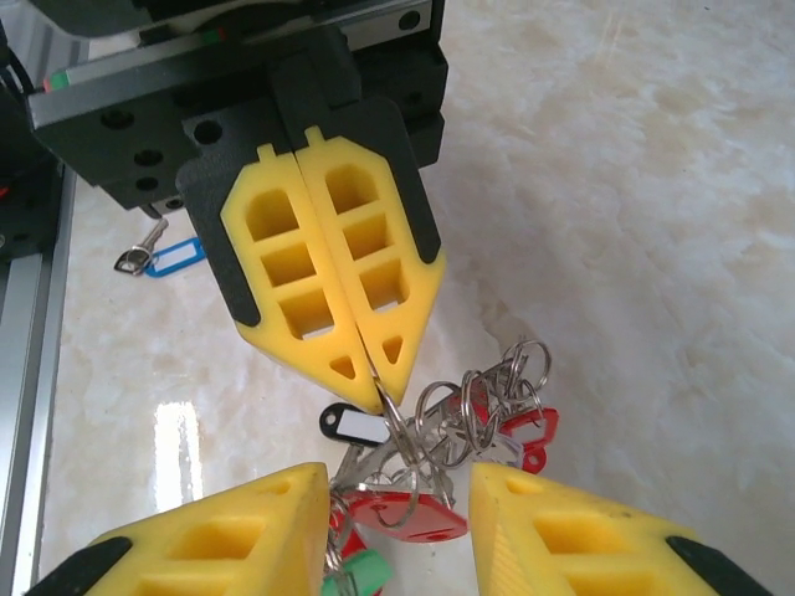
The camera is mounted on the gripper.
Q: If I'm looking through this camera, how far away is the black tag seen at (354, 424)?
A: 27.6 centimeters
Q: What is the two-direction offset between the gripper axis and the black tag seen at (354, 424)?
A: Left by 2.4 centimeters; down by 10.9 centimeters
